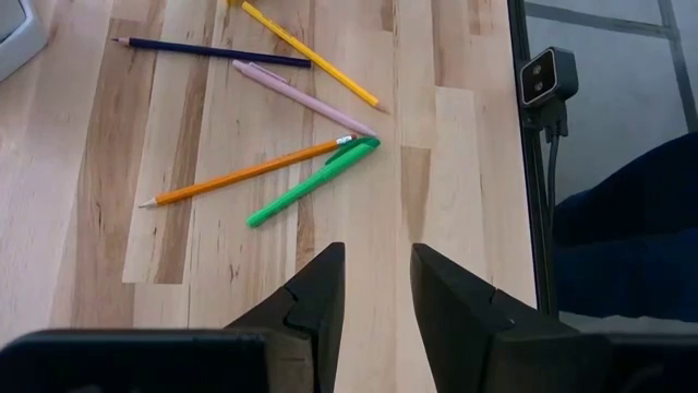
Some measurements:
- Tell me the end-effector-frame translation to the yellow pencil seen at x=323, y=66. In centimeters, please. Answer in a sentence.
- It's 3.8 centimeters to the left, 6.0 centimeters up and 27.1 centimeters forward.
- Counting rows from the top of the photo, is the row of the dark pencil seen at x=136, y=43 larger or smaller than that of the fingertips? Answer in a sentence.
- The row number is smaller for the dark pencil seen at x=136, y=43.
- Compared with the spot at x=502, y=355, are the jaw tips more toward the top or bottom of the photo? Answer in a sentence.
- The jaw tips are nearer the top of the photo than the spot at x=502, y=355.
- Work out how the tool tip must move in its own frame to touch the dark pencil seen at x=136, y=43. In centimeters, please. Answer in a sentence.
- The gripper should go 20.3 centimeters to the left, 8.0 centimeters up and 24.5 centimeters forward.
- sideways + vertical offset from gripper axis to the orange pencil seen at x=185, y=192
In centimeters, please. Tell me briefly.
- It's 14.9 centimeters to the left and 4.0 centimeters down.
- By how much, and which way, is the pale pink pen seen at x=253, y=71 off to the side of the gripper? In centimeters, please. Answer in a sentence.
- Taken left-right from the claw, the pale pink pen seen at x=253, y=71 is located 10.2 centimeters to the left.
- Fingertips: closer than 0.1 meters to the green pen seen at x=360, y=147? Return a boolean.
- false
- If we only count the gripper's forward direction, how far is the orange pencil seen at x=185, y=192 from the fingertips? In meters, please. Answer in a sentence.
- For the fingertips to be even with the orange pencil seen at x=185, y=192, the arm must advance 0.181 meters.
